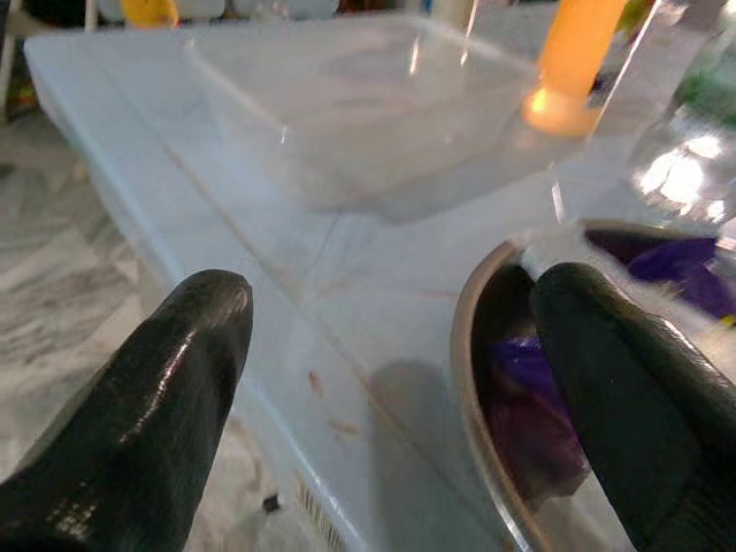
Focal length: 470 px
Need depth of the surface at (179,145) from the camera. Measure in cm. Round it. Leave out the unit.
25
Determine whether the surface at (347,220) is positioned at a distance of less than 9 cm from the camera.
no
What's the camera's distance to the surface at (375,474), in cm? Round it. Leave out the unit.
13
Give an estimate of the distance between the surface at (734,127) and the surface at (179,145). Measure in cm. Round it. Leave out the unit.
27
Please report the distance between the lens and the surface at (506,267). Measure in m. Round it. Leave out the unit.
0.15
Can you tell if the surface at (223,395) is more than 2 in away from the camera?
yes
